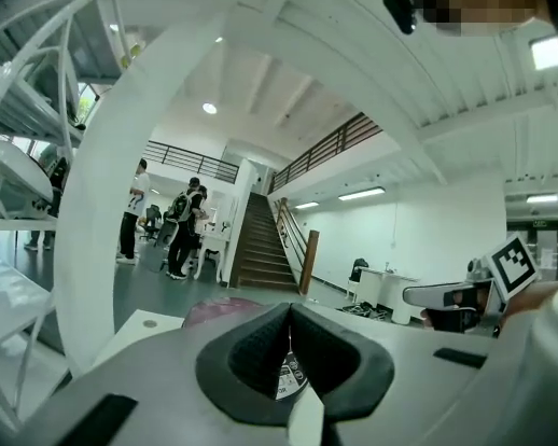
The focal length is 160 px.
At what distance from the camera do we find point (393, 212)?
2.891 meters

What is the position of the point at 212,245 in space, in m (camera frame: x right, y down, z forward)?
(-1.128, 0.373, 2.647)

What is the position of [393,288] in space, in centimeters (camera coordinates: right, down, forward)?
(213.6, 122.4, 250.2)

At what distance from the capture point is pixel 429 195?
7.360ft

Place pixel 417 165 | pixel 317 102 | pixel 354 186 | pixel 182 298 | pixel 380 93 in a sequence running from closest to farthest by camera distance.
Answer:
pixel 380 93, pixel 182 298, pixel 417 165, pixel 354 186, pixel 317 102

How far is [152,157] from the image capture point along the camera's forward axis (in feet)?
17.758

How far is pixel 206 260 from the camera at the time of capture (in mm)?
4010

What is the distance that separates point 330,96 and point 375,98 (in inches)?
190.59

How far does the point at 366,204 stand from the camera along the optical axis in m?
3.601

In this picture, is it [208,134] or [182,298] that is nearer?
[182,298]

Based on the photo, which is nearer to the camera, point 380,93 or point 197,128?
point 380,93

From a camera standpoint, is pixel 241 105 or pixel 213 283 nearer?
pixel 213 283

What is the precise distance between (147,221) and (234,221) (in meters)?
3.824

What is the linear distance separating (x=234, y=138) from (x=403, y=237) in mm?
7299

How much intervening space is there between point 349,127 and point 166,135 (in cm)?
690.8

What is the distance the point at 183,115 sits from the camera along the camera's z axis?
18.776 ft

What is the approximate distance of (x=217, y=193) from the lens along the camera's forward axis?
633.7 cm

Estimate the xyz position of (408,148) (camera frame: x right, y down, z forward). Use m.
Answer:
(1.619, -0.956, 1.588)

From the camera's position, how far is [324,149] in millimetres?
3859

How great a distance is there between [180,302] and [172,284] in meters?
0.534

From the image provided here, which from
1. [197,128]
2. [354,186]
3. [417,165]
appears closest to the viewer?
[417,165]

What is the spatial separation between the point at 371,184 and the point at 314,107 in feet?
13.979

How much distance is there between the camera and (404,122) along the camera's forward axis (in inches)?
53.02
